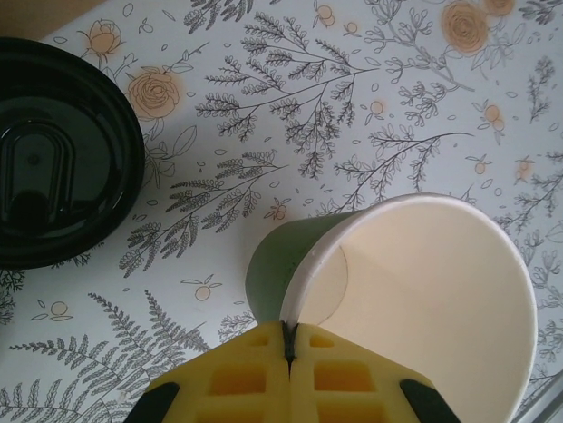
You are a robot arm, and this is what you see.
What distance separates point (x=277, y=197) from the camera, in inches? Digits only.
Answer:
8.4
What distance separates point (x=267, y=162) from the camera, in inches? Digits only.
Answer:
8.4
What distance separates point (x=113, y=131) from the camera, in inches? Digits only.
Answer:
6.4
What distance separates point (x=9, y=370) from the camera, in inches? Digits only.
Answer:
6.9
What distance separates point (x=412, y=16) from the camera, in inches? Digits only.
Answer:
9.6
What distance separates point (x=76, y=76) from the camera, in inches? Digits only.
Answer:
5.9
